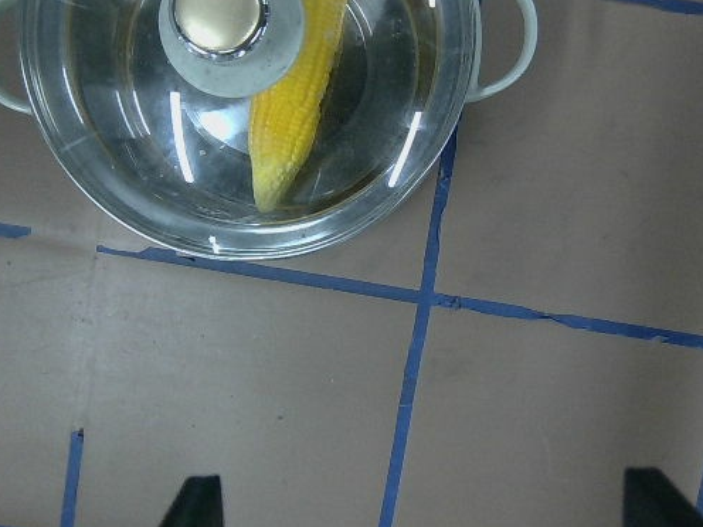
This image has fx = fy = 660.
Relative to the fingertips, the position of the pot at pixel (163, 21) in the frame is higher.
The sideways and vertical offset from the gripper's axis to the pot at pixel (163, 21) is 10.8 cm left and 14.6 cm up.
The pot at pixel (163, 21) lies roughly 24.4 cm from the fingertips.
